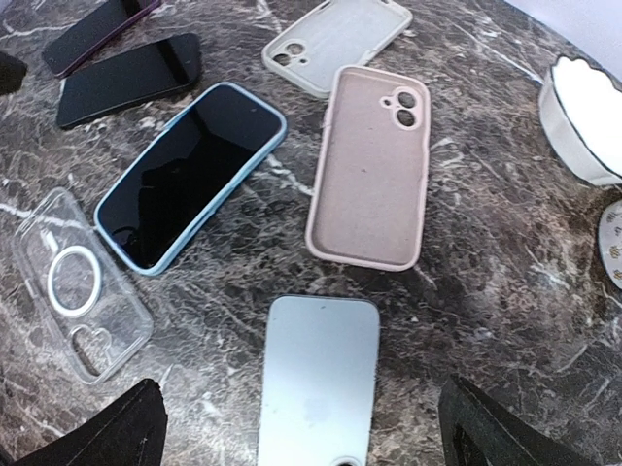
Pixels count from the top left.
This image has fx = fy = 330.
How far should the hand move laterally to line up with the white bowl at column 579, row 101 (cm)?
Right by 25.1 centimeters
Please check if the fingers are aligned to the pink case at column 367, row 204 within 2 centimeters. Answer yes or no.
No
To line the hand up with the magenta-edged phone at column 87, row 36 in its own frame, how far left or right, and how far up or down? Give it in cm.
Left by 23.6 centimeters; up by 16.7 centimeters
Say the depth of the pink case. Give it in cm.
22.1 centimeters
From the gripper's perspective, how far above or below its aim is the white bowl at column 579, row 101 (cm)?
Up by 10.4 centimeters
